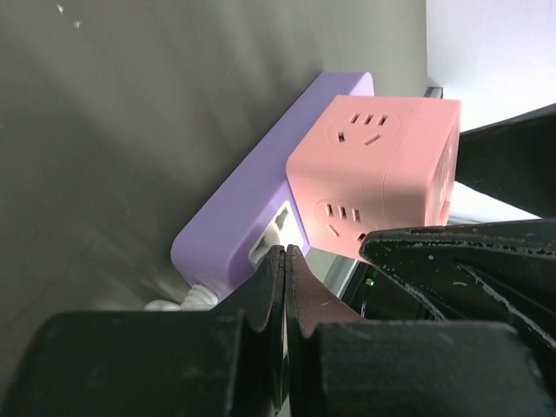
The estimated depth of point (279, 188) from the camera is 15 cm.
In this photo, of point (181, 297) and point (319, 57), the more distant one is point (319, 57).
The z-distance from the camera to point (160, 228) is 14 cm.
